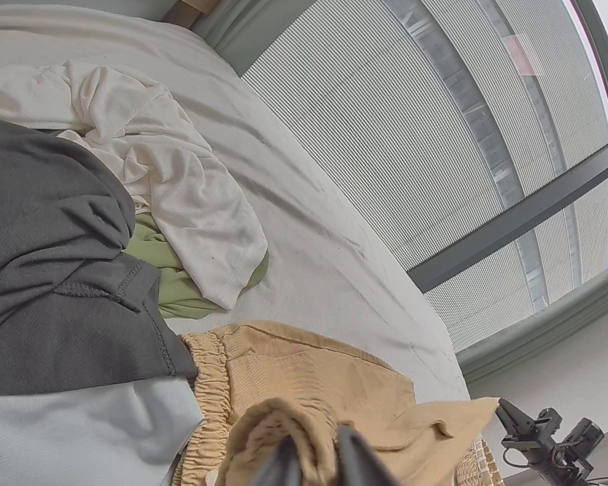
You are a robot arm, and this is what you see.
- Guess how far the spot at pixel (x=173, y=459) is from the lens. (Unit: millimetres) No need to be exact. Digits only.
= 116
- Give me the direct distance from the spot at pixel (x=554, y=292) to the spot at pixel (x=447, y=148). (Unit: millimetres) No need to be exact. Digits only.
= 1193
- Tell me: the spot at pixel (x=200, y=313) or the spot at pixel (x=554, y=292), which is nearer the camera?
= spot at pixel (x=200, y=313)
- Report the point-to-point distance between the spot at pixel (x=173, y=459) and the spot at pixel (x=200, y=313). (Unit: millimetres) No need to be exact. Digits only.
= 119
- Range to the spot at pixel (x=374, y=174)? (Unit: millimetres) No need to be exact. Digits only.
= 1214
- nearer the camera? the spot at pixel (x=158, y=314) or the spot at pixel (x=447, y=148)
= spot at pixel (x=158, y=314)
